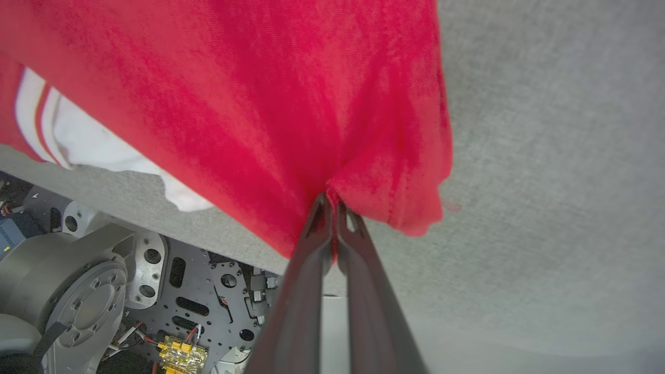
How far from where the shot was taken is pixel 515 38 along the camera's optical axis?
98mm

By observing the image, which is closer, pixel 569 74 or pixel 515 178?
pixel 569 74

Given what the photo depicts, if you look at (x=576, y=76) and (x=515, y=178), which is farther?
(x=515, y=178)

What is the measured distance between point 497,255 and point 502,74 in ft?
0.337

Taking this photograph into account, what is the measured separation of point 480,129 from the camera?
11.7 centimetres

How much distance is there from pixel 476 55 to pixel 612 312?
187 millimetres

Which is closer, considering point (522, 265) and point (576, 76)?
point (576, 76)

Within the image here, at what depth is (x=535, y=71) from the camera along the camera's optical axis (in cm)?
10.2

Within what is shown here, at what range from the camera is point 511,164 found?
0.123 metres

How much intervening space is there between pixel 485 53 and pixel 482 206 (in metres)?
0.077

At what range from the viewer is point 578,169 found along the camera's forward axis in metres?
0.120

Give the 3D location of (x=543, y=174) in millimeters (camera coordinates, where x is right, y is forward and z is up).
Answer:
(105, 124, 5)

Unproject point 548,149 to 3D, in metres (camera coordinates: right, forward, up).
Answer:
(0.103, 0.118, 0.017)

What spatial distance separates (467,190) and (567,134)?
1.97 inches

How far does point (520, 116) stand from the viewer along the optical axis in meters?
0.112

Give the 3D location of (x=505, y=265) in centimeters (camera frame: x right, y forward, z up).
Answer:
(10.4, 15.1, -4.9)

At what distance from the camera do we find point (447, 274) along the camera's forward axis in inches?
6.20

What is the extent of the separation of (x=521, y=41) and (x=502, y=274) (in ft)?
0.424

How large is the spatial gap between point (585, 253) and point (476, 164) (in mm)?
90

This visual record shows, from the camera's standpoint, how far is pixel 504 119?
0.114 m

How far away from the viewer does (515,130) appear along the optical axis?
0.379ft
